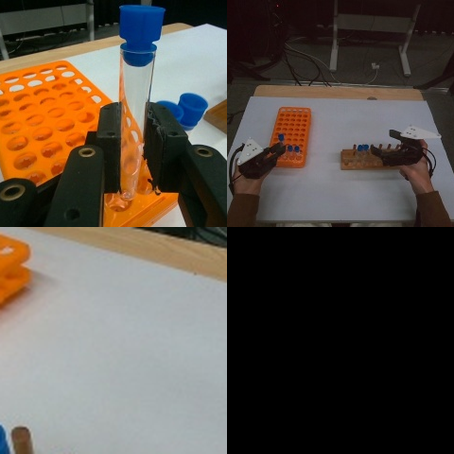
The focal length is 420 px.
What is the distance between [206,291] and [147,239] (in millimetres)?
159

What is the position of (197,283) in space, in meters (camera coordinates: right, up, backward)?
(0.076, 0.053, -0.427)

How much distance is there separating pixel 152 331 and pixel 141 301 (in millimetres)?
47

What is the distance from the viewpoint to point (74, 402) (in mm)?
308

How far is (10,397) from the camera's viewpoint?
1.022ft

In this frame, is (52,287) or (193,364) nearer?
(193,364)

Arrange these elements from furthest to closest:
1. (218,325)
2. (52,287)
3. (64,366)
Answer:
(52,287) → (218,325) → (64,366)

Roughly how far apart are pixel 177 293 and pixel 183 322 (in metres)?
0.045

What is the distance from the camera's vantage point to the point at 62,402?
0.308 m

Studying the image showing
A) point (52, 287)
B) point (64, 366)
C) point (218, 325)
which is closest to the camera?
point (64, 366)

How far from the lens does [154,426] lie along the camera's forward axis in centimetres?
29.2

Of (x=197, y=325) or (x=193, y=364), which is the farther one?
(x=197, y=325)

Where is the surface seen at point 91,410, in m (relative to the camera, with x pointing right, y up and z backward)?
(-0.017, -0.051, -0.302)

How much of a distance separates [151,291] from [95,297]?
53 mm

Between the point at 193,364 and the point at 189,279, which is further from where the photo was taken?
the point at 189,279

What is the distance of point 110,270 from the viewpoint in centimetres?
45.2

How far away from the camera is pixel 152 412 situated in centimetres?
30.1

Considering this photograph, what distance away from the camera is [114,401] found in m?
0.309

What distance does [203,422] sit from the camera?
0.295 m

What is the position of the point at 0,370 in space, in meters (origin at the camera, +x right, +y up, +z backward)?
(-0.092, -0.024, -0.334)

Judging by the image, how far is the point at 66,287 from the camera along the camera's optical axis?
430 mm

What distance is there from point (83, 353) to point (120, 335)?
3.7 centimetres

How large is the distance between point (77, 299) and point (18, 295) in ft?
0.203
